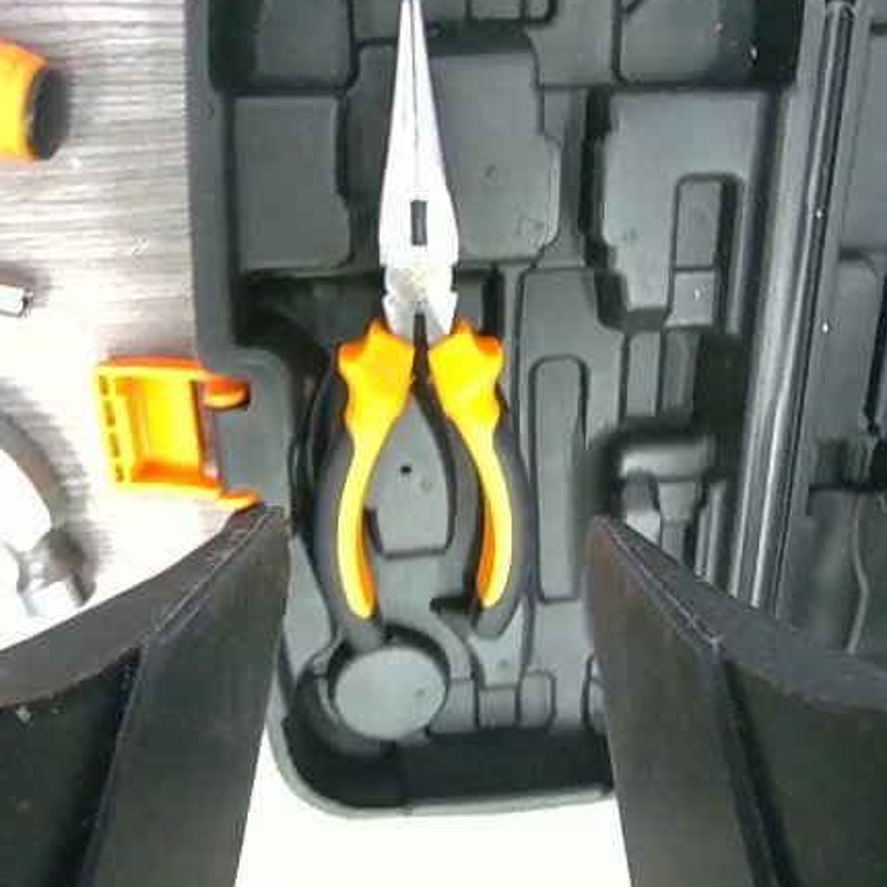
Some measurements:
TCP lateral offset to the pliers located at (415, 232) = Left: 0.5 centimetres
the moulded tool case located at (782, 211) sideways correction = Right: 8.5 centimetres
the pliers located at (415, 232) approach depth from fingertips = 7.4 centimetres
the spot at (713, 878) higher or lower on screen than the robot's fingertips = Lower
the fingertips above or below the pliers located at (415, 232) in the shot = Below
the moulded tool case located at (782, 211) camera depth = 19.9 centimetres
